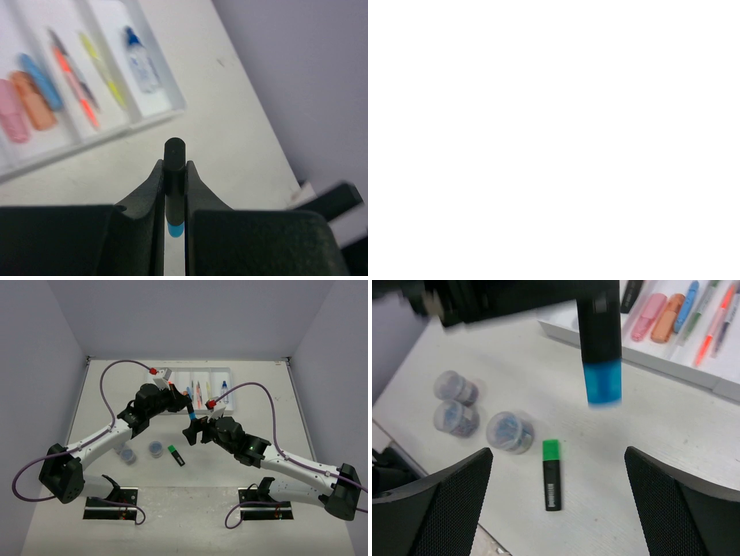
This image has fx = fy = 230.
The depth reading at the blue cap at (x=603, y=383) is 0.161 m.
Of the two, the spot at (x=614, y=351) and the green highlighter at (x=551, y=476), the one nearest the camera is the spot at (x=614, y=351).
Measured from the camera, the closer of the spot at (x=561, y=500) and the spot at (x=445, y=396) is the spot at (x=561, y=500).
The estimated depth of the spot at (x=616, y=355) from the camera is 0.152 m.
